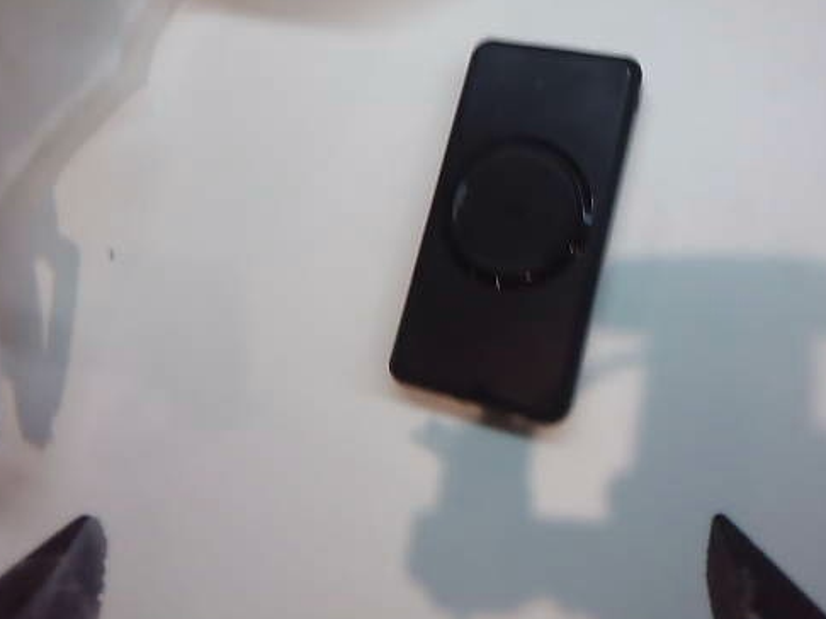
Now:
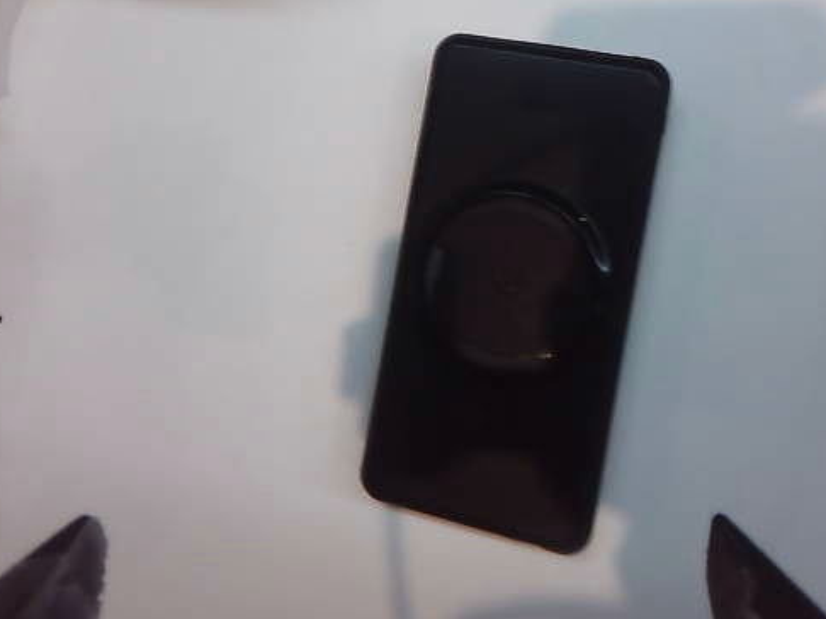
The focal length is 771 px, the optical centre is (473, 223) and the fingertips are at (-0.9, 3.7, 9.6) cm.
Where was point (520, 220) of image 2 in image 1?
[527, 164]
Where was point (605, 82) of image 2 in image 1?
[593, 70]
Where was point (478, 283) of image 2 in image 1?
[493, 208]
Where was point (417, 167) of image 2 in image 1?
[453, 130]
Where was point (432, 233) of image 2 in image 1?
[461, 172]
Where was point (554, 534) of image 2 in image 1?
[537, 403]
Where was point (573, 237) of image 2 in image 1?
[566, 177]
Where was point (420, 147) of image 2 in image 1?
[456, 115]
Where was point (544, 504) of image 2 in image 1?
[532, 380]
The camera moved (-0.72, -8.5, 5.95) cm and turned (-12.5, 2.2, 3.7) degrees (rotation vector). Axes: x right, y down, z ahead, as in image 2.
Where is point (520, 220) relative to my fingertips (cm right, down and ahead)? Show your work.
In image 1: (527, 164)
Lens distortion: small
With the camera's turn undone = (527, 164) rotated by (12.5, -2.2, -3.7) degrees = (489, -13)
Disparity in y = -13 − 220 = -233 px
Pixels from centre = -13 − 223 = -236 px
Depth = (focal length × move down − pixels from centre × move ahead) ÷ disparity = (771 × (-8.5) − (-236) × 5.95) ÷ (-233) = (-6553.5 − (-1404.2)) ÷ (-233) = -5149.3 ÷ (-233) = 22.1 cm
Right of the camera = (x − centre x) × depth ÷ focal length = (520 − 473) × 22.1 ÷ 771 = 1.3 cm
Down from the camera = (y − centre y) × depth ÷ focal length = (220 − 223) × 22.1 ÷ 771 = -0.1 cm
Offset = (right, down, depth) − fingertips = (1.3, -0.1, 22.1) − (-0.9, 3.7, 9.6) = (2.2, -3.8, 12.5) cm
Between the fingers? no
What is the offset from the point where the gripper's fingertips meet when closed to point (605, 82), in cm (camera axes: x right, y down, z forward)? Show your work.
In image 1: (593, 70)
Lens distortion: small
With the camera's turn undone = (593, 70) rotated by (12.5, -2.2, -3.7) degrees = (554, -122)
Disparity in y = -122 − 82 = -204 px
Pixels from centre = -122 − 223 = -345 px
Depth = (focal length × move down − pixels from centre × move ahead) ÷ disparity = (771 × (-8.5) − (-345) × 5.95) ÷ (-204) = (-6553.5 − (-2052.75)) ÷ (-204) = -4500.75 ÷ (-204) = 22.1 cm
Right of the camera = (x − centre x) × depth ÷ focal length = (605 − 473) × 22.1 ÷ 771 = 3.8 cm
Down from the camera = (y − centre y) × depth ÷ focal length = (82 − 223) × 22.1 ÷ 771 = -4.0 cm
Offset = (right, down, depth) − fingertips = (3.8, -4.0, 22.1) − (-0.9, 3.7, 9.6) = (4.7, -7.7, 12.5) cm
Between the fingers? no
